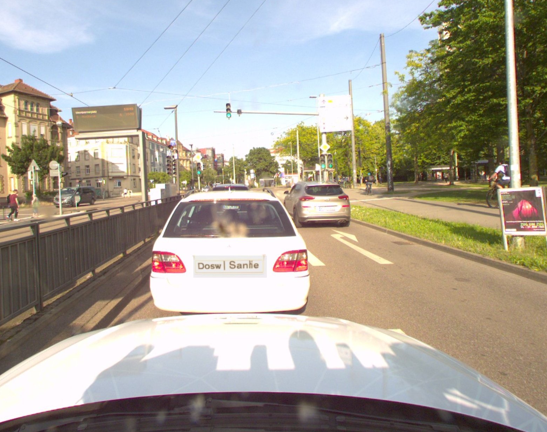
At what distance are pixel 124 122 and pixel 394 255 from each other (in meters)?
6.99

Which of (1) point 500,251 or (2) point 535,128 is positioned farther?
(2) point 535,128

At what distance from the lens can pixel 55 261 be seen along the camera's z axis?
12.6 feet

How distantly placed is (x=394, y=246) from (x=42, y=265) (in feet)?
24.3

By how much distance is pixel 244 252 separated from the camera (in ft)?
11.2

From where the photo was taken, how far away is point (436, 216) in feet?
41.6

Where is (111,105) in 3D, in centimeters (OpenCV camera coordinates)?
(-406, -269, 783)

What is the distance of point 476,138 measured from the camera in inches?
662

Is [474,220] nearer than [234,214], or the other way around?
[234,214]

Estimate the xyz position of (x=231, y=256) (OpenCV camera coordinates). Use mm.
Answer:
(-449, 395, 3443)

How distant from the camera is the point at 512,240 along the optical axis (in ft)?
24.0

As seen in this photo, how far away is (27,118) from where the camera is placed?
43.6 m

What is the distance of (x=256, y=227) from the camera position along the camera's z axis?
11.5 feet

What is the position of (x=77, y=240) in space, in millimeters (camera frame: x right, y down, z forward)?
(-2691, 342, 4372)

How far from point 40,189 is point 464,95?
144 ft

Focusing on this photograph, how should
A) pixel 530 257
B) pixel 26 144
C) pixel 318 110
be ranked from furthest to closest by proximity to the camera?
pixel 26 144 → pixel 318 110 → pixel 530 257

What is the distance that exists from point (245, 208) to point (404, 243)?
21.6 ft

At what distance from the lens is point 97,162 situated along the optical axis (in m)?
70.0

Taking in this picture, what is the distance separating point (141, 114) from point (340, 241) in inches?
244

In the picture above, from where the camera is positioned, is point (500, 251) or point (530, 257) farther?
point (500, 251)

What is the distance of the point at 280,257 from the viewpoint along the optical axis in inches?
139

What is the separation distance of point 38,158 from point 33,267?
4268 centimetres

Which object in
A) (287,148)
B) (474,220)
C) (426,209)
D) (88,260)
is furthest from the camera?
(287,148)
